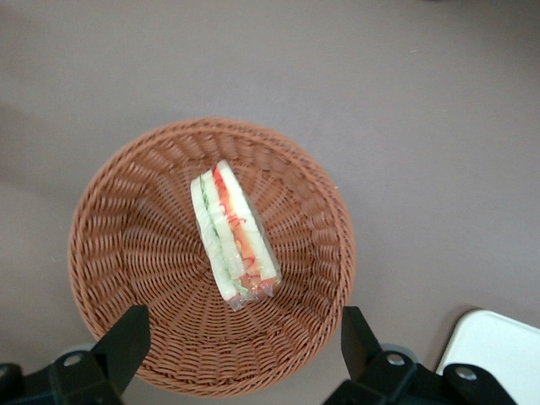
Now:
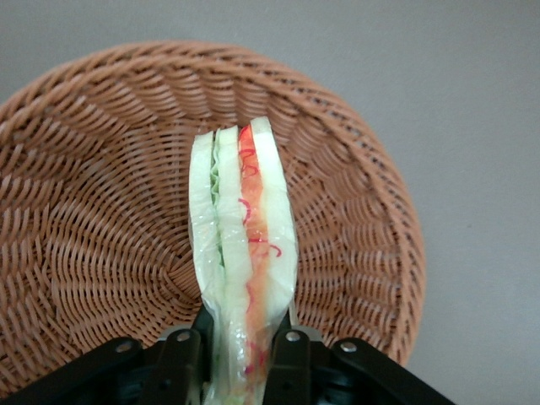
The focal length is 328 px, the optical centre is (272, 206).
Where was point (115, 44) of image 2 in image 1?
[139, 127]
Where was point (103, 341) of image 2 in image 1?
[169, 309]
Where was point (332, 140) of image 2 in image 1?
[275, 153]
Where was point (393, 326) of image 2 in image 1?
[341, 254]
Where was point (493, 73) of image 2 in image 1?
[372, 87]
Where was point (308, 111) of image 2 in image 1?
[256, 141]
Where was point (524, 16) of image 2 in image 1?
[381, 50]
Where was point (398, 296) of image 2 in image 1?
[339, 235]
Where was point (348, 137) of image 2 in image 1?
[282, 150]
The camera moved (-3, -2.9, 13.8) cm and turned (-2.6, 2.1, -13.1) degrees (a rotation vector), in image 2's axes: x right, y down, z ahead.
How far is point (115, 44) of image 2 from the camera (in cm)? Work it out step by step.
Match in image 1: (139, 127)
Lens distortion: small
With the camera's turn undone = (139, 127) rotated by (2.6, -2.1, 13.1) degrees = (147, 79)
Shift in y = 79 - 44 = 35 px
Pixels from centre = 79 - 206 = -127 px
Depth = (focal length × move down - pixels from centre × move ahead) / shift = (328 × (-2.9) - (-127) × 13.8) / 35 = (-951.2 - (-1752.6)) / 35 = 801.4 / 35 = 22.9 cm
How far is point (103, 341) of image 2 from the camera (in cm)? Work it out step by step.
Match in image 1: (169, 309)
Lens distortion: small
With the camera's turn undone = (169, 309) rotated by (2.6, -2.1, 13.1) degrees = (138, 267)
Shift in y = 267 - 341 = -74 px
Pixels from centre = 267 - 206 = 61 px
Depth = (focal length × move down - pixels from centre × move ahead) / shift = (328 × (-2.9) - 61 × 13.8) / (-74) = (-951.2 - 841.8) / (-74) = -1793 / (-74) = 24.2 cm
